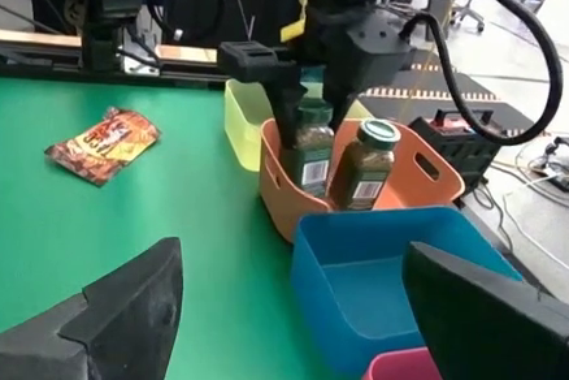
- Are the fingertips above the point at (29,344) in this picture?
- Yes
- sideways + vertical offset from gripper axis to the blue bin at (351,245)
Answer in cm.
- 8.1cm to the right, then 14.4cm down
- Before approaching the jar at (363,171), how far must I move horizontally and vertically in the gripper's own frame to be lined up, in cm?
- 9.9cm to the right, then 8.4cm down
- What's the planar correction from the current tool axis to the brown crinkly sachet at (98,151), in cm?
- 19.0cm to the left, then 7.4cm down
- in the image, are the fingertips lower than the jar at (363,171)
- Yes
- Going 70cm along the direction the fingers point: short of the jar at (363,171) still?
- No
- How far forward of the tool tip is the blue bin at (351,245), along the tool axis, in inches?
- Approx. 10.7in
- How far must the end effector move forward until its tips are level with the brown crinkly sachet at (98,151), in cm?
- Approx. 35.7cm
